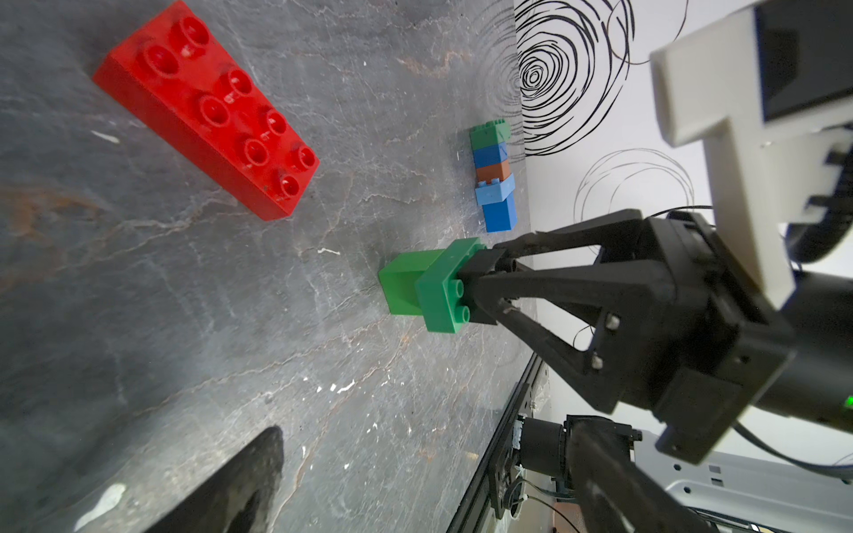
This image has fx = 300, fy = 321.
Query: State the up/down offset of the green square brick seen at (436, 285) from the gripper's pointing line in the tool frame. Report lengths in inches.
Result: up: 0.3 inches
Query: lateral offset of the green square brick seen at (436, 285) from the gripper fingers (inches)?
Result: right: 0.3 inches
Query: how far in front of the tool tip is the green square brick seen at (436, 285), along the approach
Report lengths in inches.
Result: approximately 3.1 inches
